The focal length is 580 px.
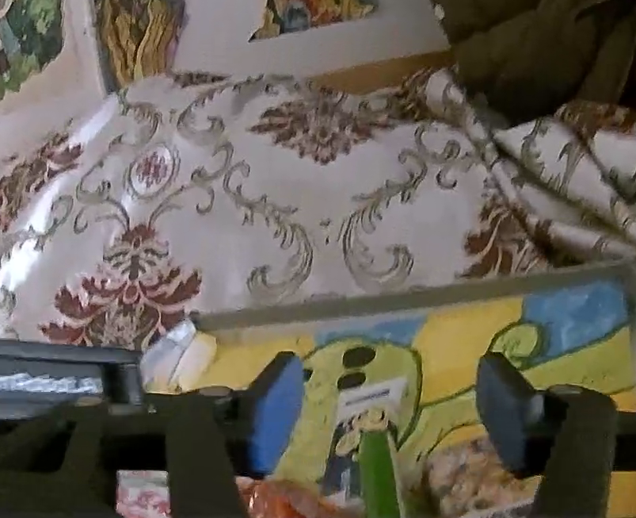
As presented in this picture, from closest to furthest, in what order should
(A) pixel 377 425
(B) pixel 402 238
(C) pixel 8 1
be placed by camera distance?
(A) pixel 377 425
(B) pixel 402 238
(C) pixel 8 1

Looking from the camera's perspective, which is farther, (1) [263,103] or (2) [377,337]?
(1) [263,103]

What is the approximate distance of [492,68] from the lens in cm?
67.1

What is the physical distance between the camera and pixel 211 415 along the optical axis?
0.090 m

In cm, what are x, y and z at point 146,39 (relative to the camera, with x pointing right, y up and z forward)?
(-33.1, 40.3, 101.6)

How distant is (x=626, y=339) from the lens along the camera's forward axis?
301mm

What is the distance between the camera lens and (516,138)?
56.1cm

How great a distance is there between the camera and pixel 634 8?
474 millimetres

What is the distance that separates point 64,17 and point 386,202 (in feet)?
2.724

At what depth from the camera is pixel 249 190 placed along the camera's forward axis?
1.949ft

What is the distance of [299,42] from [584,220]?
0.745 m

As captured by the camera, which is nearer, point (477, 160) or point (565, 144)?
point (565, 144)

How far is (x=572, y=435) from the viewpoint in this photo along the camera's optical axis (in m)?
0.076

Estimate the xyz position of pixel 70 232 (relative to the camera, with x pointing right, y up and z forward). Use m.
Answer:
(-0.268, 0.025, 0.595)

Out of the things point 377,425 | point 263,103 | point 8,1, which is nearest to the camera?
point 377,425

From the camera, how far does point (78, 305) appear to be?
536 millimetres

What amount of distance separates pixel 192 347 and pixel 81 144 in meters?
0.366

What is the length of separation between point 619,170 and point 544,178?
0.372 ft

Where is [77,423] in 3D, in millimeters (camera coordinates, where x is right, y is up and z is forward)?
(-38, -26, 84)

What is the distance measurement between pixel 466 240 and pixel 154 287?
0.958 feet

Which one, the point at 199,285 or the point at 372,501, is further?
the point at 199,285

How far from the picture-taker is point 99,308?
1.755 feet

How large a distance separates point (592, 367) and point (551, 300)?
0.063 m
